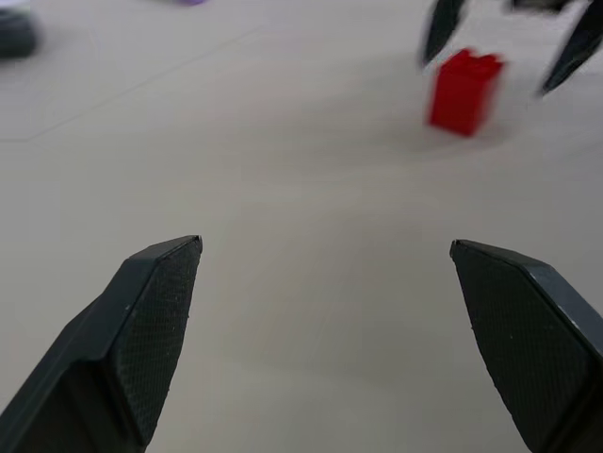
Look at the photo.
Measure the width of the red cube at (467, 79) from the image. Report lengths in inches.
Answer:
Best guess: 1.4 inches.
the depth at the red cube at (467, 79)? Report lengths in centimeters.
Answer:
Roughly 22.5 centimeters from the viewpoint.
